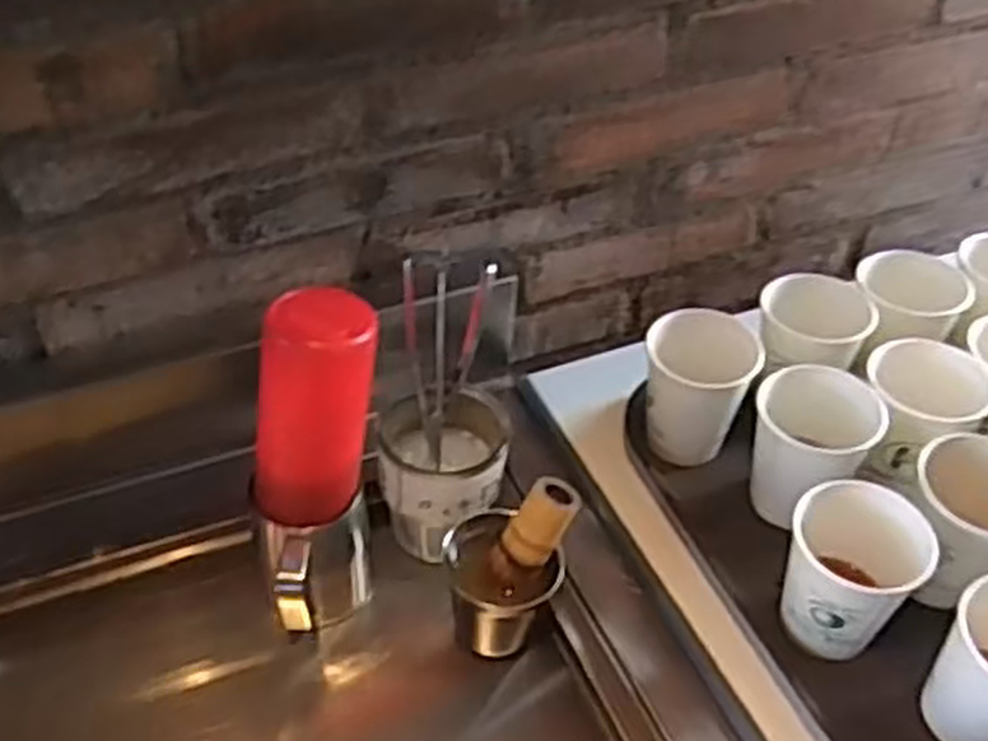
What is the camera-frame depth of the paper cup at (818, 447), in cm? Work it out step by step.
Opposite edges: (789, 366), (789, 529)
Real span across the line of sight: about 10.5 cm
Apparent span = 529 - 366 = 163 px
Focal length: about 1010 px
Depth = focal length * real span / apparent span = 1010 * 10.5 / 163 = 65.1 cm
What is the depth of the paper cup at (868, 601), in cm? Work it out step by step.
Opposite edges: (850, 479), (850, 660)
Real span across the line of sight: about 10.7 cm
Apparent span = 660 - 479 = 181 px
Depth = focal length * real span / apparent span = 1010 * 10.7 / 181 = 59.7 cm
